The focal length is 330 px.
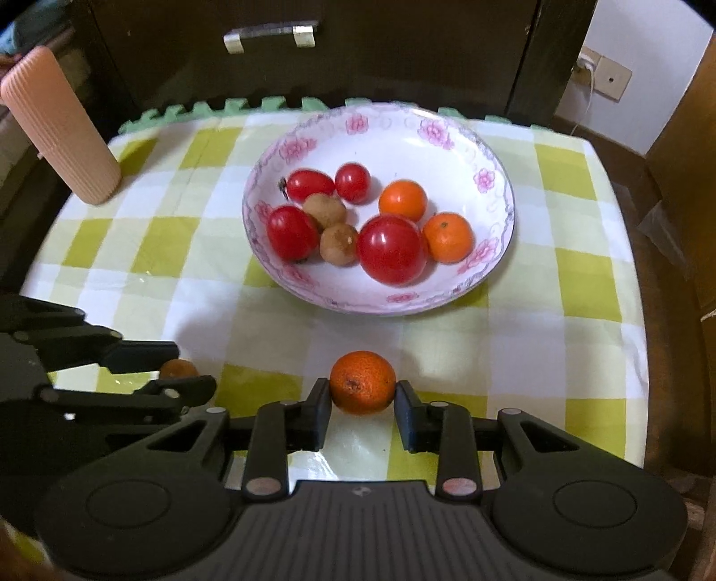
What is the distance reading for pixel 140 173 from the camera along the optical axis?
276 millimetres

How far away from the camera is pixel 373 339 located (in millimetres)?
209

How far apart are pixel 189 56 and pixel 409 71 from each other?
0.238 metres

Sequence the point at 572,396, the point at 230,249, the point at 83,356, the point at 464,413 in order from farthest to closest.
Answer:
1. the point at 230,249
2. the point at 572,396
3. the point at 83,356
4. the point at 464,413

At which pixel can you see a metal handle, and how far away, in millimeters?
[304, 35], 215 millimeters

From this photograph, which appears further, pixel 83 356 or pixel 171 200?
pixel 171 200

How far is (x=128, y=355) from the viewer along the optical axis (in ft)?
0.489

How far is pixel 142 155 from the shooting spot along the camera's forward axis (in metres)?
0.287

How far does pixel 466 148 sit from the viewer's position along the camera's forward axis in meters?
0.226

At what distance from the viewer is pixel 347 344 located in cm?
20.9

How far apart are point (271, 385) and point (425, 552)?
175mm

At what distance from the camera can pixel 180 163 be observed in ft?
0.904

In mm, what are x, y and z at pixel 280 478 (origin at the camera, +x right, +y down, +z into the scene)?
(-16, 34, 60)

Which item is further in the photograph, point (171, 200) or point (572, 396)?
point (171, 200)

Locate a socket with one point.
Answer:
(611, 80)

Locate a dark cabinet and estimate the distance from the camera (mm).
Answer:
(402,53), 235 mm

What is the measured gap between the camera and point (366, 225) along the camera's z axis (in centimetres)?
19.0

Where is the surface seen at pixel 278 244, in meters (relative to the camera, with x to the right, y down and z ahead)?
(-0.050, -0.041, 0.197)

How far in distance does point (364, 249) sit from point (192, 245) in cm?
14.8

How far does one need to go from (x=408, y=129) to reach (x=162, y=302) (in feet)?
0.785
